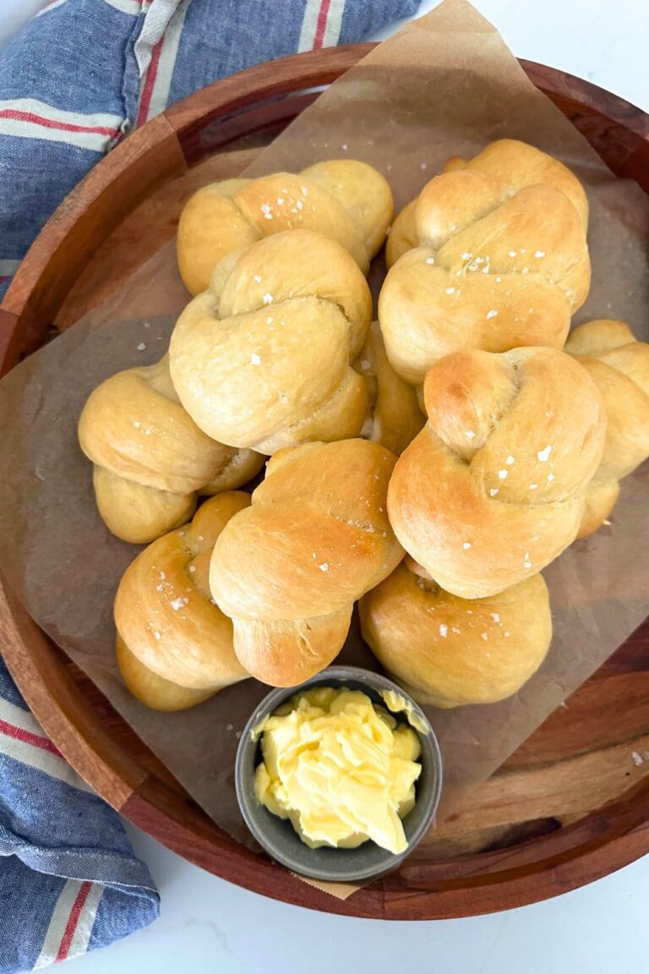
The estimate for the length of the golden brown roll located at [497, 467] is 86 mm.
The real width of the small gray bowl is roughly 75 mm.
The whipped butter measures 52 mm across.
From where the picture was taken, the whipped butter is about 395 mm away.
